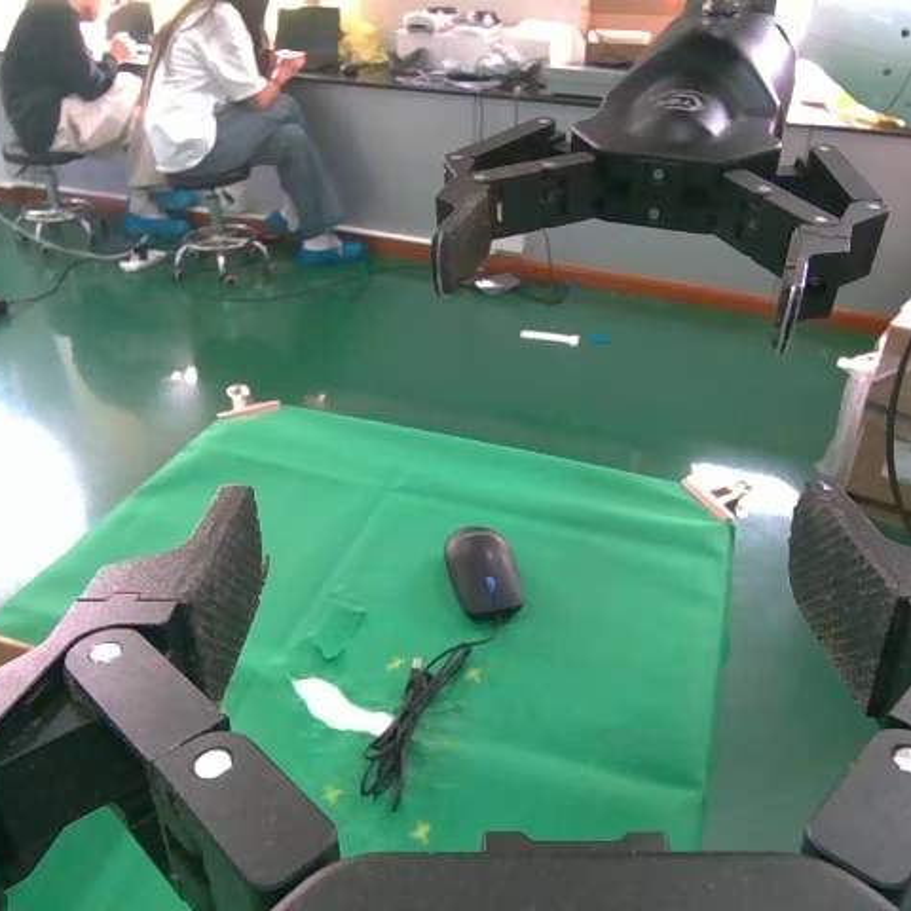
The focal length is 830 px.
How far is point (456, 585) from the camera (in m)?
0.721
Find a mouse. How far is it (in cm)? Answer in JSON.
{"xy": [483, 572], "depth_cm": 71.7}
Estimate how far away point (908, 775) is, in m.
0.081
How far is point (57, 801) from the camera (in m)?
0.101
